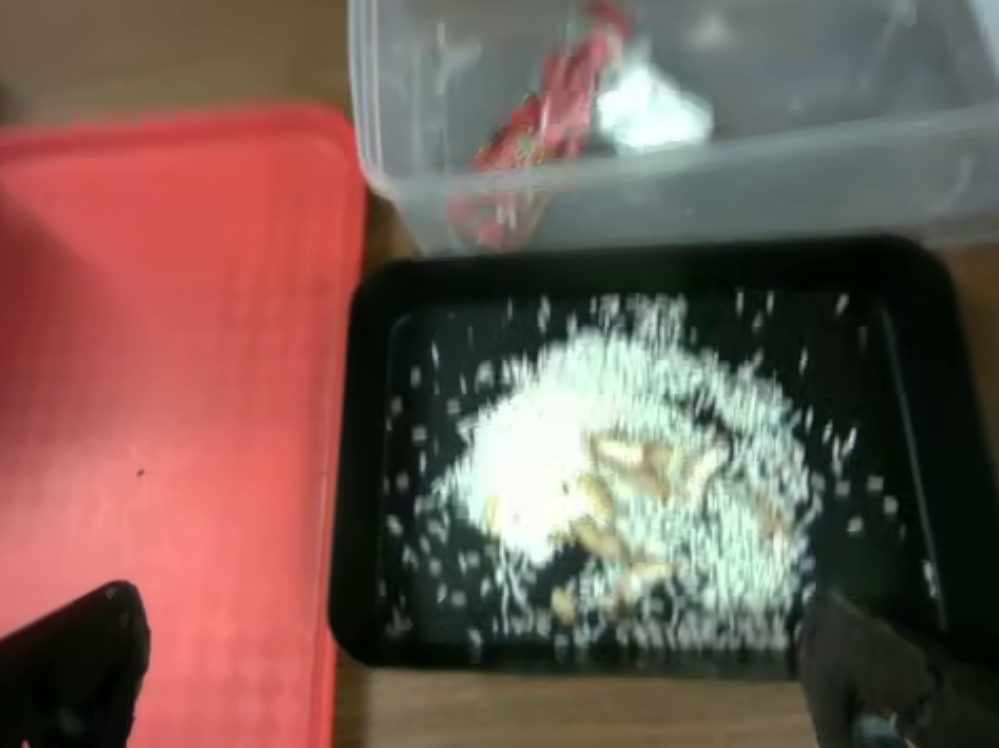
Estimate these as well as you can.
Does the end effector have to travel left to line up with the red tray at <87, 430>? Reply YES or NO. YES
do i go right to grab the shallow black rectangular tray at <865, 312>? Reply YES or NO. YES
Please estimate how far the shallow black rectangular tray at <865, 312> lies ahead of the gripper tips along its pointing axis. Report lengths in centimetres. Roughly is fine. The shallow black rectangular tray at <865, 312> is 24 cm ahead.
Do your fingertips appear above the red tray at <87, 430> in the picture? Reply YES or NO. NO.
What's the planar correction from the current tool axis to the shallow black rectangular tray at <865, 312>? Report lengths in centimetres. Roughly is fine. To center the shallow black rectangular tray at <865, 312> on the tool axis, the gripper moves 19 cm right and 4 cm down.
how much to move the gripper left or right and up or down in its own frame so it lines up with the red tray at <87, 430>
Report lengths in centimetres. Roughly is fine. The in-plane displacement from the gripper axis to the red tray at <87, 430> amounts to 21 cm left and 11 cm down.
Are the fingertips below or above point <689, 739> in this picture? In the picture, the fingertips are above point <689, 739>.
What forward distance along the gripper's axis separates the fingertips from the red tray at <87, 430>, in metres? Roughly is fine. 0.25 m from the fingertips.
